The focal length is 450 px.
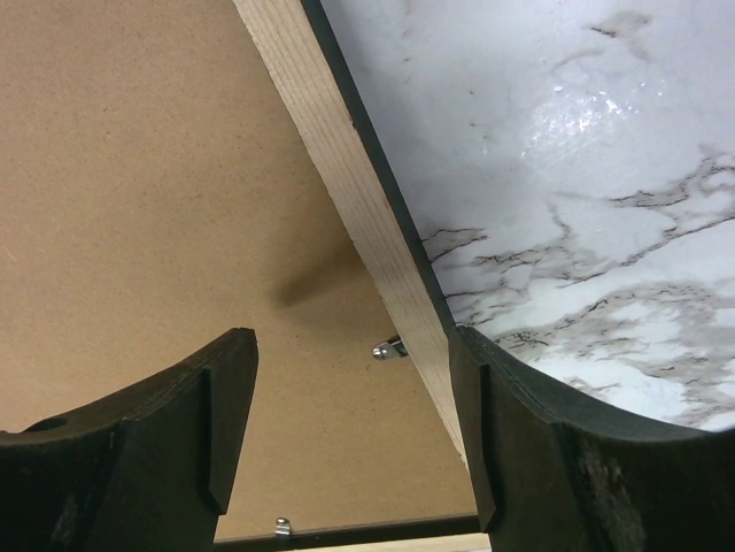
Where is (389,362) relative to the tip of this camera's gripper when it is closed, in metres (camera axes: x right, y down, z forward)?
(0.014, 0.014, 0.030)

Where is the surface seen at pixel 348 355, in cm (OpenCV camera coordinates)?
(-0.9, 3.1, 18.0)

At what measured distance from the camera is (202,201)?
0.154 meters

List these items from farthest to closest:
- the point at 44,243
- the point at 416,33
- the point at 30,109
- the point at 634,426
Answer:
1. the point at 44,243
2. the point at 30,109
3. the point at 416,33
4. the point at 634,426

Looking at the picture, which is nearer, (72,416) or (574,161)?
(72,416)

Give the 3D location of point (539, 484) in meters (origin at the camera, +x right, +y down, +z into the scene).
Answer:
(0.027, 0.033, 0.072)

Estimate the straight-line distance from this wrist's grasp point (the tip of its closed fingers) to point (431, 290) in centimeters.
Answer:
3.2

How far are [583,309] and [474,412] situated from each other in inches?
2.89

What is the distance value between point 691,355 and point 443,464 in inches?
4.40

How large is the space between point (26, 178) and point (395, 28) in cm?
13.6

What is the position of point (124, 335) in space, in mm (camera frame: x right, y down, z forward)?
(-105, 24, 190)

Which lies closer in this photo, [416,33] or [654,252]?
[416,33]

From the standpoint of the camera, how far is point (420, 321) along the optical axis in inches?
6.19

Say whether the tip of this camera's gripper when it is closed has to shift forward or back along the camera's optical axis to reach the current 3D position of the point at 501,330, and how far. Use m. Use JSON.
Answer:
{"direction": "forward", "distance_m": 0.024}

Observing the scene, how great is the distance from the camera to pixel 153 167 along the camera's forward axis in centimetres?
14.9

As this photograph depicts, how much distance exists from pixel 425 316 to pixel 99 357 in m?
0.148

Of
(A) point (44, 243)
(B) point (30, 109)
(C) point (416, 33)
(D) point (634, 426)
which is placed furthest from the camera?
(A) point (44, 243)

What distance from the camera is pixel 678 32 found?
11.3 centimetres

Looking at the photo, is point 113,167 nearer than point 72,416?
No

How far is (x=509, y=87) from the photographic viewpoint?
126 mm

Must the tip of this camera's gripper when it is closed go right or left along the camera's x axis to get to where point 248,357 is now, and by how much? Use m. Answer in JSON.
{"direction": "left", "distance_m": 0.031}

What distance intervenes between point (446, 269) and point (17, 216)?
0.521 feet

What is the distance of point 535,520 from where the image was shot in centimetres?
7.5

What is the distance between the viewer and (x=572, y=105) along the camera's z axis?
12.6cm

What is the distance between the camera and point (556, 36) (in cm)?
11.7

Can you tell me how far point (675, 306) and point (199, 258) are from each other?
0.171 meters

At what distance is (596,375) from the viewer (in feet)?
0.586
